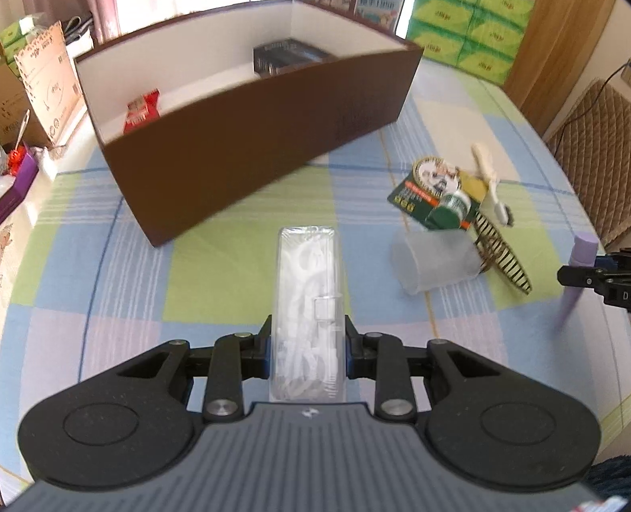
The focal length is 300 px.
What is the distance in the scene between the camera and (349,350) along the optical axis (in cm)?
10.6

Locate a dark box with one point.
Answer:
(288,59)

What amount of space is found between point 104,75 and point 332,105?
29.0cm

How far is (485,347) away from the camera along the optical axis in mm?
224

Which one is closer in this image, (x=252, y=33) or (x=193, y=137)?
(x=193, y=137)

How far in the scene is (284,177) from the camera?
291 mm

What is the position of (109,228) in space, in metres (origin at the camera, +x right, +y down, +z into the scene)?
(-0.195, -0.025, 0.234)

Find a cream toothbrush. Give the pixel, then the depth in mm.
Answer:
(490,179), 296 mm

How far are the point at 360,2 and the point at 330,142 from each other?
1.191ft

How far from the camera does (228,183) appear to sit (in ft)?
0.78

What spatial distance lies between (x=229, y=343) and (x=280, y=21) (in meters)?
0.48

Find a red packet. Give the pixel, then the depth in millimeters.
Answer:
(141, 113), 282 millimeters

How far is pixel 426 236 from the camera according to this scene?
0.24 meters

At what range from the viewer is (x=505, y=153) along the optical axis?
37.9cm

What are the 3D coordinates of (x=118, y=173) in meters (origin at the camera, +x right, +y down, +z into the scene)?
(-0.122, -0.050, 0.151)

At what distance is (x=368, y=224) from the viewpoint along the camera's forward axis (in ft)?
0.90

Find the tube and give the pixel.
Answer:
(584, 250)

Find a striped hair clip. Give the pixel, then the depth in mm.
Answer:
(502, 255), 275 mm

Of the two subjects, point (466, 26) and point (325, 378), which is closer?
point (325, 378)

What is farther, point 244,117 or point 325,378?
point 244,117

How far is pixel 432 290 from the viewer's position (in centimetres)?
24.6

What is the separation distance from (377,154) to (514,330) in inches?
9.55

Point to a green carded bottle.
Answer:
[440, 195]
